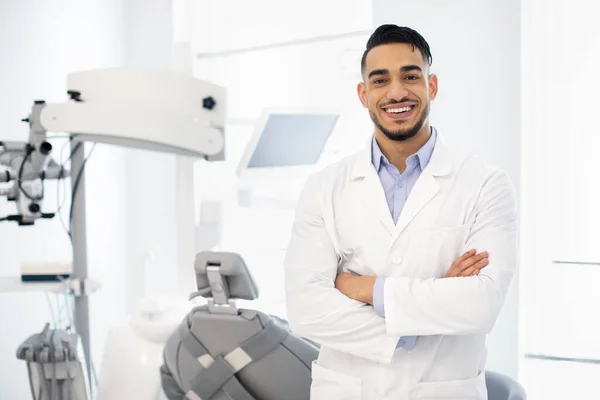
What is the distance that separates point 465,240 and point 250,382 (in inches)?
29.1

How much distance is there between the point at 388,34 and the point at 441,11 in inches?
38.3

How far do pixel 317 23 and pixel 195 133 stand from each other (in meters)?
1.35

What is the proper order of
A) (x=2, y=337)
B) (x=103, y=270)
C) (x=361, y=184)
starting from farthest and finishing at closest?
(x=103, y=270) → (x=2, y=337) → (x=361, y=184)

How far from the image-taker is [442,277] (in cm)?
168

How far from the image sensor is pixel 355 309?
5.40 ft

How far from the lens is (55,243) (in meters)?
3.24

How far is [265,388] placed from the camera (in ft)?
6.72

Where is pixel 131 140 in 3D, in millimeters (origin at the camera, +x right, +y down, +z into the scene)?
(-451, -159, 2023)

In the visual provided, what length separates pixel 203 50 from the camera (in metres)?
2.96

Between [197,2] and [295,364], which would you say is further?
[197,2]

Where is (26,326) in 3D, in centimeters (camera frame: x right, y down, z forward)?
(-112, 52, 310)

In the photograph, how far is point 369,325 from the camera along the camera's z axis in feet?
5.32

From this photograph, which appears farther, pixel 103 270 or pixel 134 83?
pixel 103 270

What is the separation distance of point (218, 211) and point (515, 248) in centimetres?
114

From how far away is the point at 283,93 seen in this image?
131 inches

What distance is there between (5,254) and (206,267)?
4.15 feet

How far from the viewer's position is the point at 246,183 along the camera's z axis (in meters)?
2.78

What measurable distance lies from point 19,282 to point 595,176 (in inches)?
72.8

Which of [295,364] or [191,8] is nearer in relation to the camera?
[295,364]

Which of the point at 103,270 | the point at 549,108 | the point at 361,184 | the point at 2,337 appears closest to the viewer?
the point at 361,184

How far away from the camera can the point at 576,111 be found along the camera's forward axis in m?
2.48

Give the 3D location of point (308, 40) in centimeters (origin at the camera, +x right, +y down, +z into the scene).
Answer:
(3, -64, 303)
